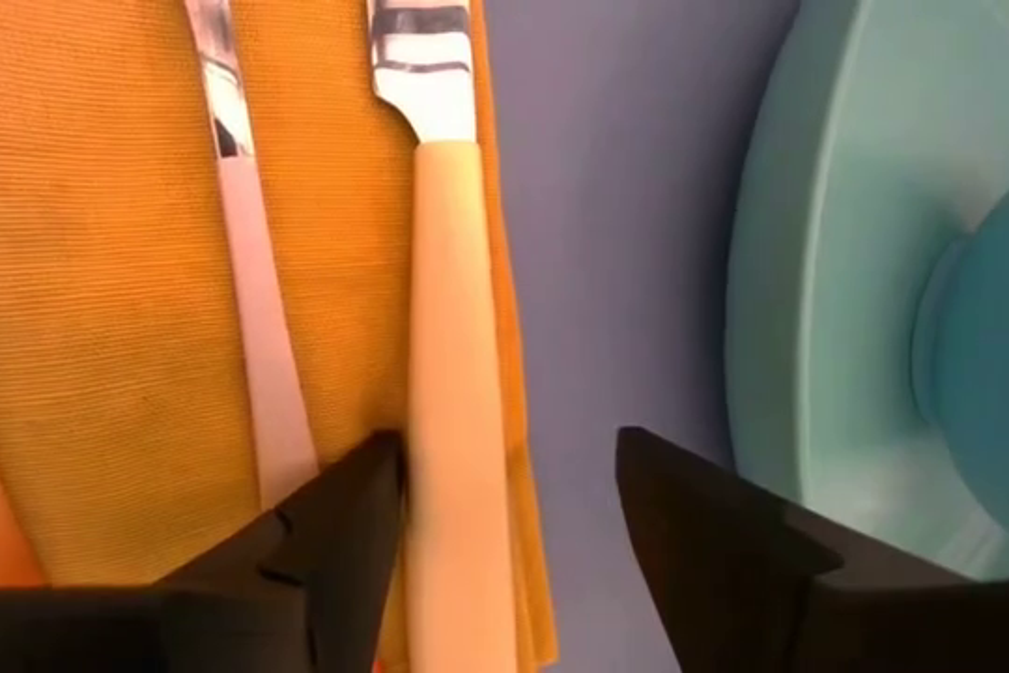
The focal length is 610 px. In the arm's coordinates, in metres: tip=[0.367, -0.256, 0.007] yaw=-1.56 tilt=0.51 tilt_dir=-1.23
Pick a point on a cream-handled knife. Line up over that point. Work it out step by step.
Cream-handled knife: at (453, 430)
Where the gripper would land: (501, 447)
Gap right in the image ≈ -0.012 m
Gap up in the image ≈ 0.006 m
Image right, in the arm's axes = (cos(yaw), sin(yaw)) = (cos(-1.56), sin(-1.56)) = (0.011, -1.000)
Image up, in the arm's axes = (-sin(yaw), cos(yaw)) = (1.000, 0.011)
Move = gap right × image right + gap up × image up = -0.012 × (0.011, -1.000) + 0.006 × (1.000, 0.011) = (0.006, 0.012) m
Target = tip + move = (0.367, -0.256) + (0.006, 0.012) = (0.373, -0.244) m
Distance to move = √(0.006² + 0.012²) = 0.013 m
Lined up before the move (within 0.02 m)? 0.013 < 0.02, so yes
